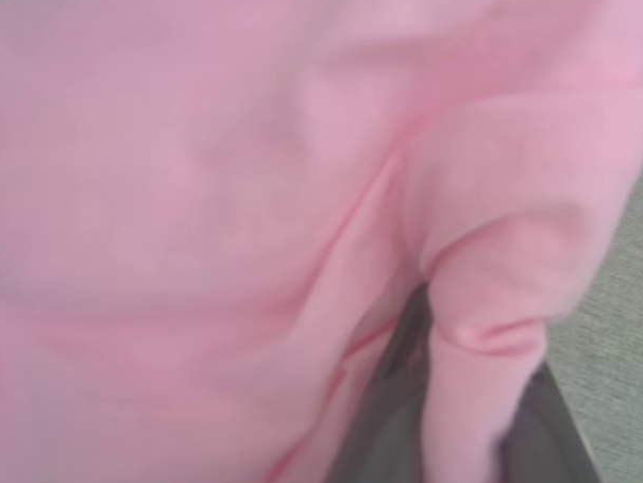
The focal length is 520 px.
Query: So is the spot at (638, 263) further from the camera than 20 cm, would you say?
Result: no
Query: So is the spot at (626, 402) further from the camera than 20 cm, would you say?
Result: no
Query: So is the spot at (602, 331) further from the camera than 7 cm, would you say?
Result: yes
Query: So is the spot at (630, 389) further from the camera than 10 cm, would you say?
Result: yes
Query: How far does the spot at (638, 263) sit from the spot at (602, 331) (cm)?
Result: 2.5 cm
